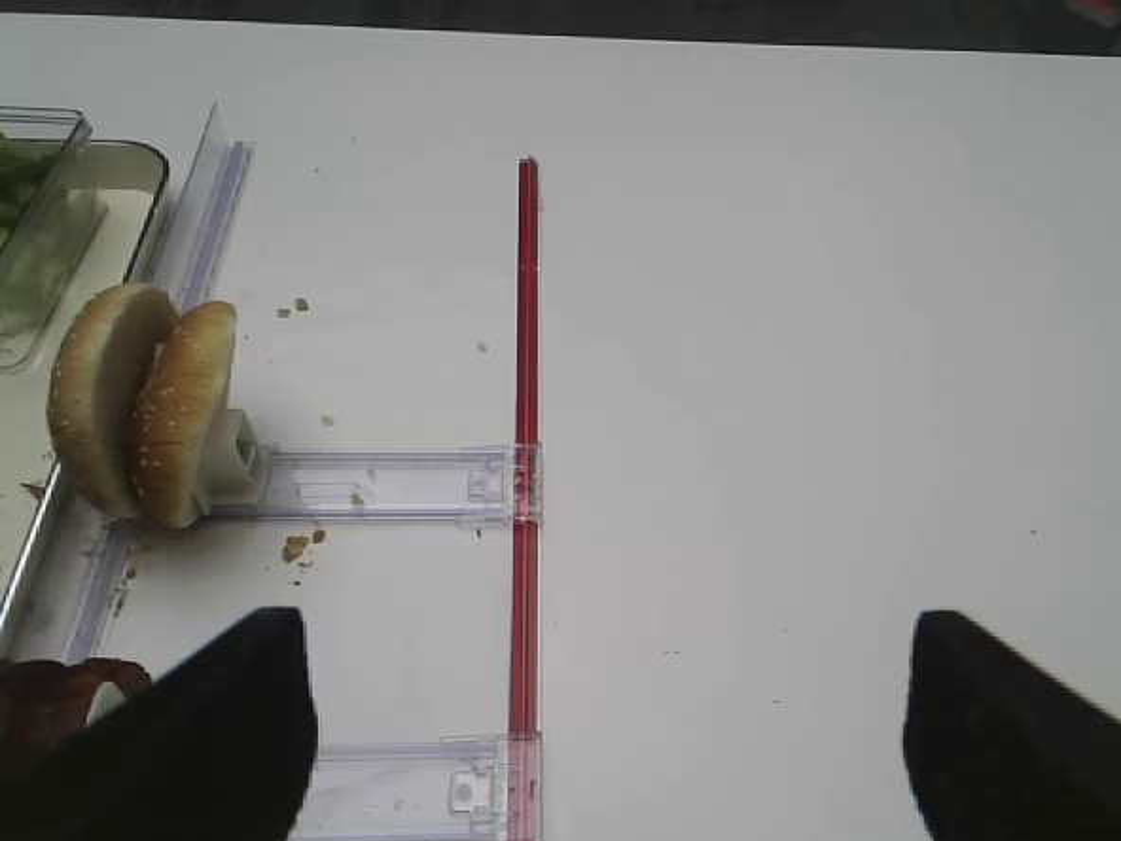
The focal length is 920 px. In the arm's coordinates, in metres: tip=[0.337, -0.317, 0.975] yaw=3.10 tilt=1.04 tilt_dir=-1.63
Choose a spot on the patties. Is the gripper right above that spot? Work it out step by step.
Patties: at (48, 692)
Where the gripper would land: below the picture
Gap right in the picture ≈ -0.166 m
Gap up in the picture ≈ 0.064 m
Picture right, in the arm's axes = (cos(yaw), sin(yaw)) = (cos(3.10), sin(3.10)) = (-0.999, 0.042)
Picture up, in the arm's axes = (-sin(yaw), cos(yaw)) = (-0.042, -0.999)
Move = gap right × picture right + gap up × picture up = -0.166 × (-0.999, 0.042) + 0.064 × (-0.042, -0.999) = (0.163, -0.071) m
New position = tip + move = (0.337, -0.317) + (0.163, -0.071) = (0.500, -0.388) m
Length of the move = √(0.163² + (-0.071)²) = 0.178 m
Lined up (within 0.02 m)? 0.178 ≥ 0.02, so no
